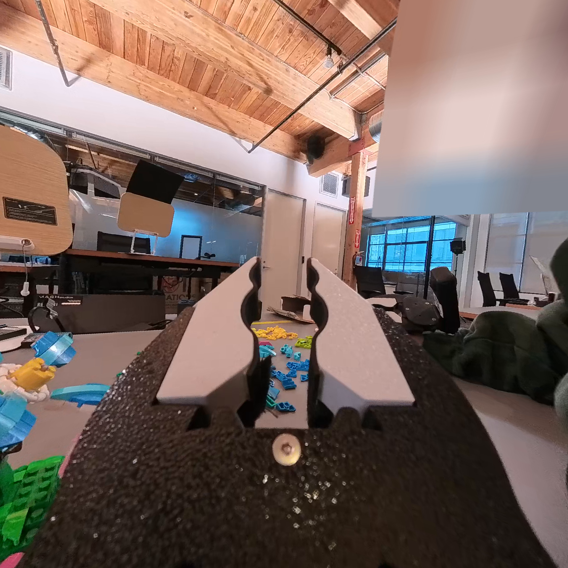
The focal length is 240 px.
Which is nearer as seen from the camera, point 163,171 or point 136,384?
point 136,384

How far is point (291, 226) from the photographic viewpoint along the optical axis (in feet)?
16.18

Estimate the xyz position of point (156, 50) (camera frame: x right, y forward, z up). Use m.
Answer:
(-1.568, 2.927, 2.873)

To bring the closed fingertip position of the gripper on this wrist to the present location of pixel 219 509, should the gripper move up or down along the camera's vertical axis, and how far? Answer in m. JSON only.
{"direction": "down", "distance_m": 0.055}

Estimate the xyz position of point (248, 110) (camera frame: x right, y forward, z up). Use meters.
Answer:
(-0.574, 3.901, 2.845)

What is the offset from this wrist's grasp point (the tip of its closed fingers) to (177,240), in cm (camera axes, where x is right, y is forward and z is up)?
(-170.0, 363.7, 68.3)

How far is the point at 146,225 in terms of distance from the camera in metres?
1.58

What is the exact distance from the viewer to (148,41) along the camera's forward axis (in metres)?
2.82

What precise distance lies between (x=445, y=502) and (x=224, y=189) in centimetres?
453.4

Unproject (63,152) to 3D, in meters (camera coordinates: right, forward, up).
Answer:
(-3.053, 3.298, 1.816)

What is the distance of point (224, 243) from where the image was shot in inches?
165.65

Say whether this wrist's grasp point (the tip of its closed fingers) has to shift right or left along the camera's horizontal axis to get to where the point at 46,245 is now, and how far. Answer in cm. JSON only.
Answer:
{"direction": "left", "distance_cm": 45.1}

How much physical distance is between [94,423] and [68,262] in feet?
6.05

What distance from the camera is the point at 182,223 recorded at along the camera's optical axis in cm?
380.6

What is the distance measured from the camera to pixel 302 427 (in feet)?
0.76

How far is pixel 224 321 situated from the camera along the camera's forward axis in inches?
3.44

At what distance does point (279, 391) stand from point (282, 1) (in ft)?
11.25

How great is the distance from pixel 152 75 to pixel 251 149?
1584 mm

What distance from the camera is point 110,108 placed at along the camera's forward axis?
312.0 cm

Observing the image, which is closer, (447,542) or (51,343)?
(447,542)

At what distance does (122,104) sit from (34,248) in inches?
156.65

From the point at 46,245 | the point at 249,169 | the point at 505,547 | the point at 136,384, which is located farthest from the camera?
the point at 249,169

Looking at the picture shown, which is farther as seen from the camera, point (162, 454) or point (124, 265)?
point (124, 265)

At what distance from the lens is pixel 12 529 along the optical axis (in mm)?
120

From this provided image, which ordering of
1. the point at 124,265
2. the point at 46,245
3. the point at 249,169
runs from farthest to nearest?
the point at 249,169, the point at 124,265, the point at 46,245

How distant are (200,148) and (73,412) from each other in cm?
434.5

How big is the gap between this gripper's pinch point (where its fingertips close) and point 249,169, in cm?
460.9
